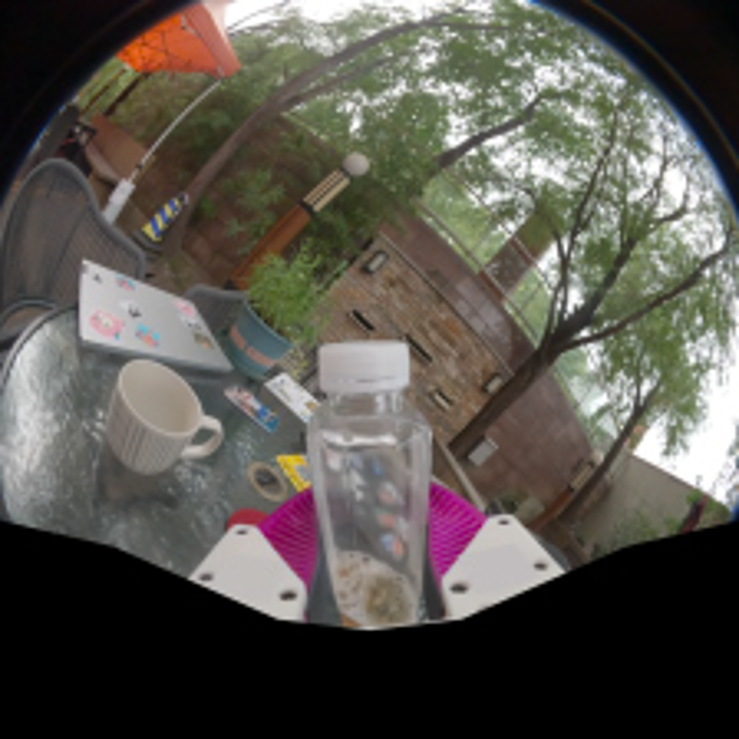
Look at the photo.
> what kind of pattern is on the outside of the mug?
vertical lines
> Which has the larger distance to the camera, the spot at pixel column 552, row 219 or the spot at pixel column 315, row 189?
The spot at pixel column 552, row 219
> Estimate the camera's range to the spot at pixel column 555, row 212.
2.99m
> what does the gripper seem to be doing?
holding or picking up a bottle
> For the log: distance between the spot at pixel column 552, row 219 and the spot at column 447, row 315?
2.21m
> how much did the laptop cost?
can't tell from the photo
> Estimate the true distance between the spot at pixel column 315, row 189 and the spot at pixel column 235, row 417.
2.46m
